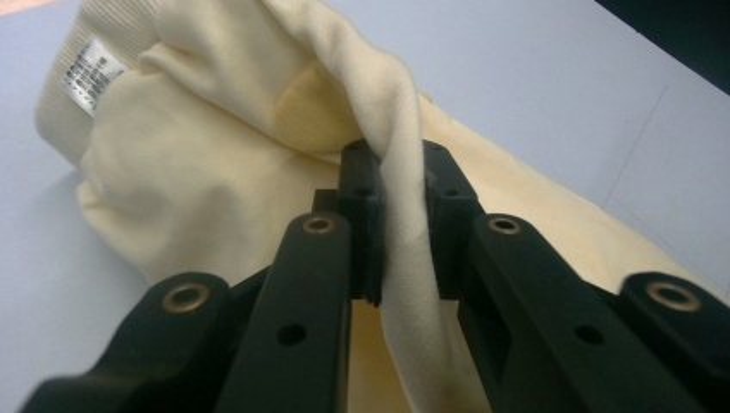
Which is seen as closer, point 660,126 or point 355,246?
point 355,246

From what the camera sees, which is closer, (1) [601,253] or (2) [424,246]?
(2) [424,246]

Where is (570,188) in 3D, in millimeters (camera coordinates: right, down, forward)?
(135, -12, 244)

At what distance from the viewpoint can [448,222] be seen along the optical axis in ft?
0.29

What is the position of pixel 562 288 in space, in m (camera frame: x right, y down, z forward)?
(0.033, 0.014, 0.062)

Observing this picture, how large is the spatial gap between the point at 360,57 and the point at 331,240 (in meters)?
0.06

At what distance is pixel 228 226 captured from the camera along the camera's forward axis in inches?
4.97

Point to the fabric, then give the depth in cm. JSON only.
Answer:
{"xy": [405, 226], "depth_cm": 9.0}

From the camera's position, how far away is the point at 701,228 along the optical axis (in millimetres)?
263

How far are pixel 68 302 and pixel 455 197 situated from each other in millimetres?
147

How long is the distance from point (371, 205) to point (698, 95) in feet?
1.41

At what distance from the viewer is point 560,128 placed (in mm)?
272

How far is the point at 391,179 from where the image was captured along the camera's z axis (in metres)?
0.10

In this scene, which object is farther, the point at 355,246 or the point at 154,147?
the point at 154,147

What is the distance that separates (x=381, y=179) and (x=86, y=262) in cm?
12.7

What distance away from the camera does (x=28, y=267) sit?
5.51 inches

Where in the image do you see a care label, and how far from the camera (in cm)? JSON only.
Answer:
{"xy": [88, 73], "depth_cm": 13.2}

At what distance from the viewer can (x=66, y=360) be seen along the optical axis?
0.13 m

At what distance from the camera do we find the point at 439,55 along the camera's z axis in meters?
0.27
